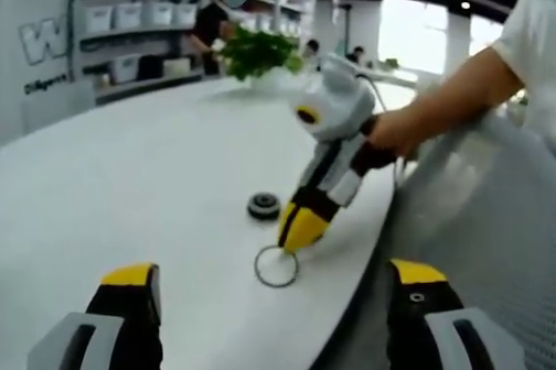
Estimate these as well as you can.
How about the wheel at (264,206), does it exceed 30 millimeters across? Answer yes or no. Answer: Yes.
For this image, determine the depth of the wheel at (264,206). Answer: ~292 millimeters.
